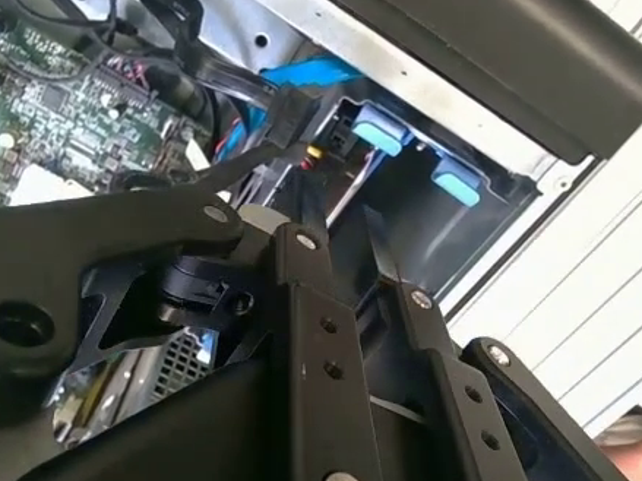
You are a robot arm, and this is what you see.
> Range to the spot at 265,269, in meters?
0.114
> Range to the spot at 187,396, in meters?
0.077
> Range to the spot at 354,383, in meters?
0.084
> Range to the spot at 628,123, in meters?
0.167
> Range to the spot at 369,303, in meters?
0.133
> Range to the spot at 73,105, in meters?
0.317
